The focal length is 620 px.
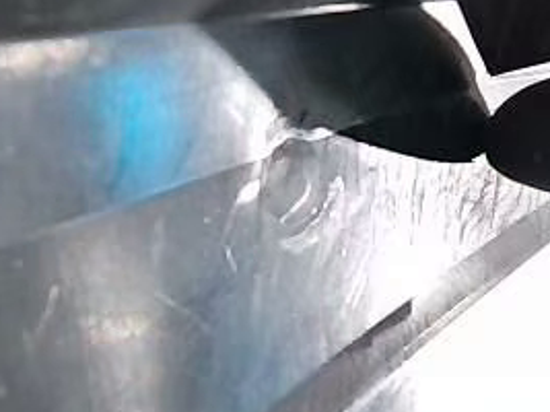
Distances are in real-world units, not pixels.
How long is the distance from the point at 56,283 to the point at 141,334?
1.2cm

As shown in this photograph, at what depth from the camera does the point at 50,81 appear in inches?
2.59

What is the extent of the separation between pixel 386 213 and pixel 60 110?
0.055 meters

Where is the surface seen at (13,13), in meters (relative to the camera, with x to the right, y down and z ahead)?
(-0.024, -0.018, 0.057)

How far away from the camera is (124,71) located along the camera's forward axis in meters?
0.070

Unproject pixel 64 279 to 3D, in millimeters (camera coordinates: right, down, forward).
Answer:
(-23, 8, 72)

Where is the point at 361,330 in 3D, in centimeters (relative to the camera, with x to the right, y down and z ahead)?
(1.4, 2.0, 10.0)

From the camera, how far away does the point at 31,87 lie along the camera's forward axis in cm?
6.5

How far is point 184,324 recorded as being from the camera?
8.0 cm

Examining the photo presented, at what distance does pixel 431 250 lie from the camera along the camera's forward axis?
10.9cm

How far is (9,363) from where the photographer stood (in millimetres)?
69

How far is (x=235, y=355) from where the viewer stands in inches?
3.39

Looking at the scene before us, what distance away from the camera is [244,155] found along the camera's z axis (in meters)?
0.082

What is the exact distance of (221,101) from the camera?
0.255 feet

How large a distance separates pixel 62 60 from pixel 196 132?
0.058ft
